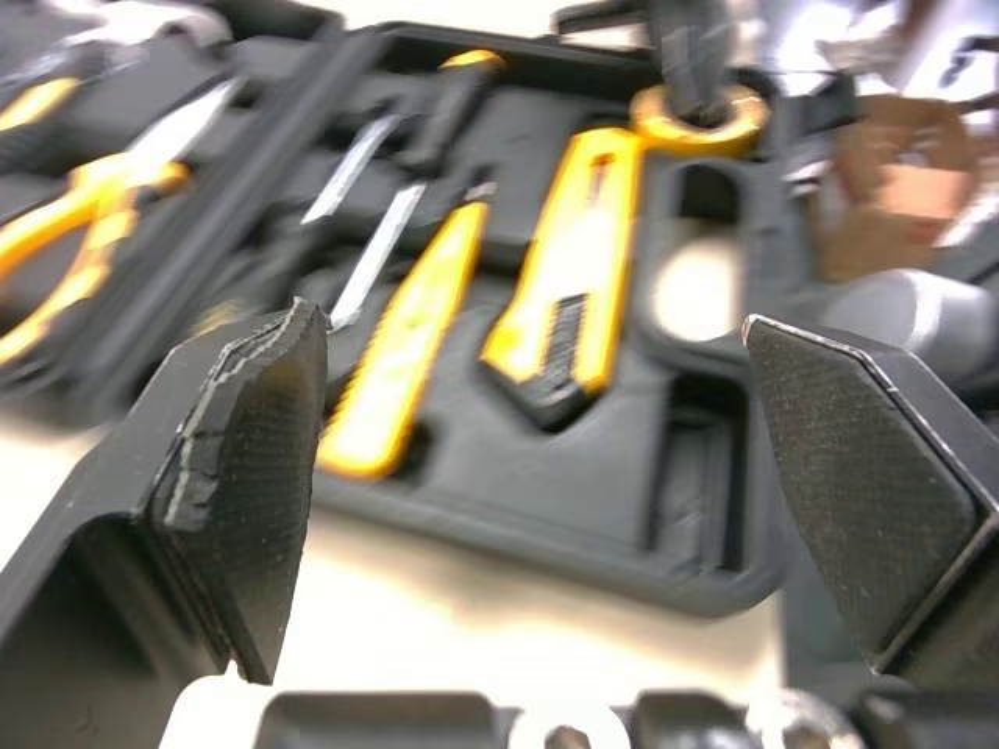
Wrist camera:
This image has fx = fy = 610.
Tell me the width of the yellow utility knife seen at (362, 445) in the real world. [inches] Leave out the unit.
0.8

how far away is the yellow tape roll seen at (664, 131) from the camera in this shot
[inches] Leave out the unit.
9.5

Please give distance of the yellow tape roll seen at (664, 131) from the yellow utility knife seen at (362, 445). [inches] Leave out the unit.
6.7

distance from camera to the yellow utility knife seen at (362, 445) (inches)? Leave out the unit.
6.7

